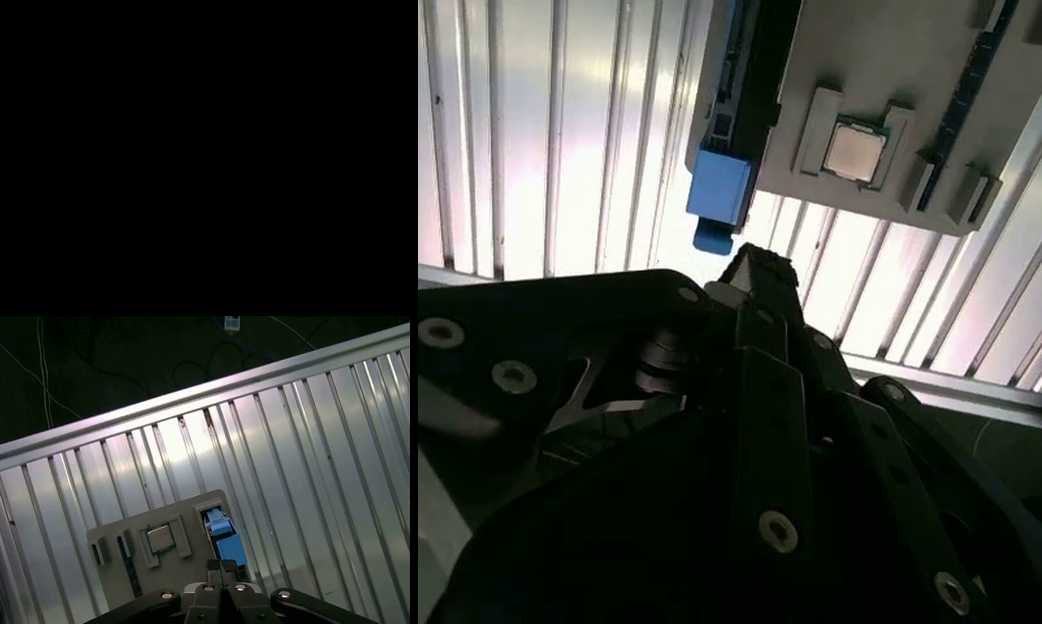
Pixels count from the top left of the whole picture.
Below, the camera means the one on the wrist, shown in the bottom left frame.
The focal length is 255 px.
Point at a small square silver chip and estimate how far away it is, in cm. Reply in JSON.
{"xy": [159, 538], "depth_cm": 35.6}
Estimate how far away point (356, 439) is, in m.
0.393
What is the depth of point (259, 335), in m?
1.247
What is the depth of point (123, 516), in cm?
37.6
